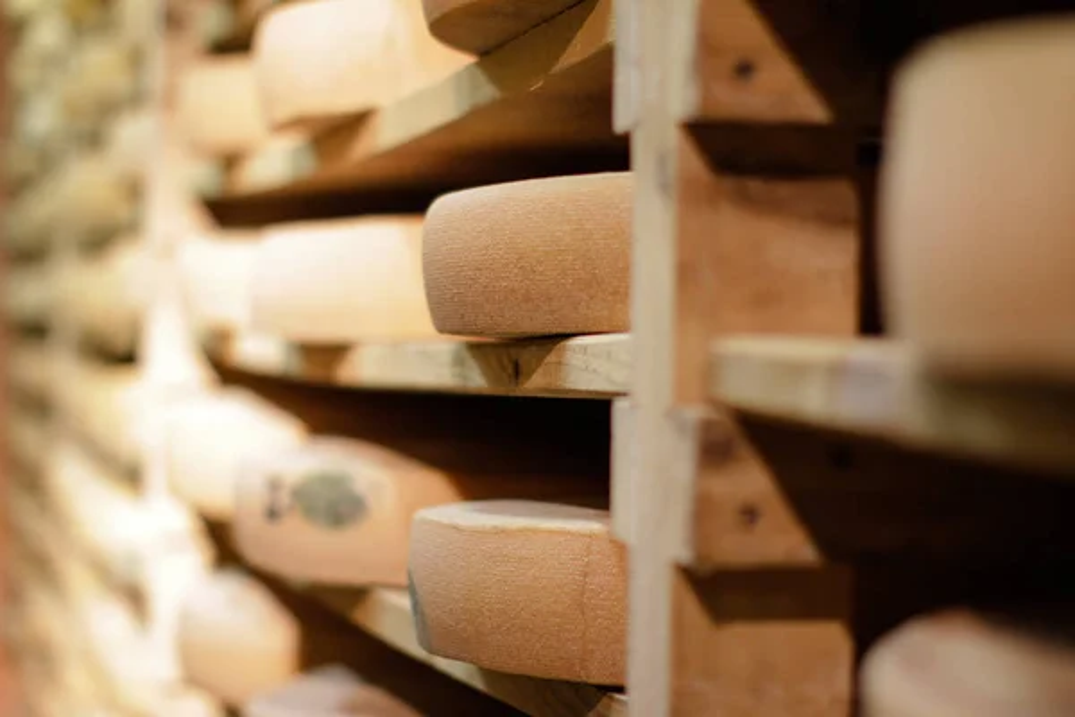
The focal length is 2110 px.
From the camera's point of view, which is nearer: the spot at pixel 681,490 or the spot at pixel 434,565? Format: JSON

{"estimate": "spot at pixel 681,490"}

From the camera's point of view, which is nearer: the spot at pixel 398,470 or the spot at pixel 912,588? Format: JSON

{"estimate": "spot at pixel 912,588"}

Estimate the camera's range to the round cheese wheel at 522,588. (Unit: metres) Format: JSON

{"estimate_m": 2.23}

Could you work out the distance between the round cheese wheel at 522,588 and the spot at pixel 434,565? (Unit: metres) Format: JSON

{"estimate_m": 0.14}

Measure the straight-line distance from the spot at pixel 681,490 to the spot at pixel 912,588. (Unit: metres) Format: JSON

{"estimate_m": 0.26}

